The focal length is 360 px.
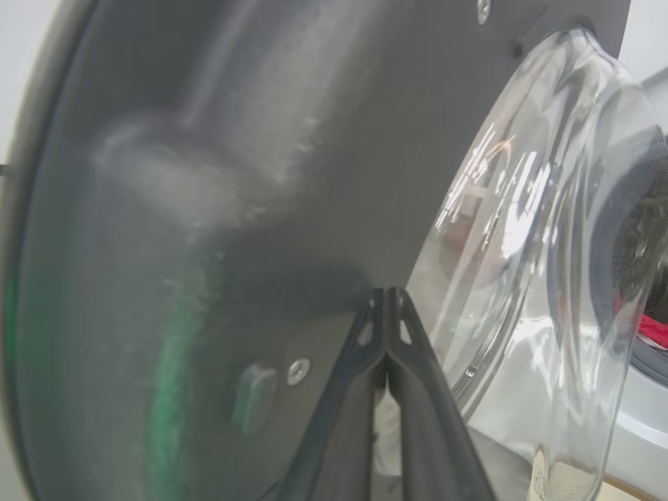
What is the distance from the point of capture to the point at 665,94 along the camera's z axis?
0.297 meters

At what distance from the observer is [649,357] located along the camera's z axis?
1.246 feet

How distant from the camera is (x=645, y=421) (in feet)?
1.293

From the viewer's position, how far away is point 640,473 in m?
0.407

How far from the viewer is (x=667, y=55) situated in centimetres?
27.6
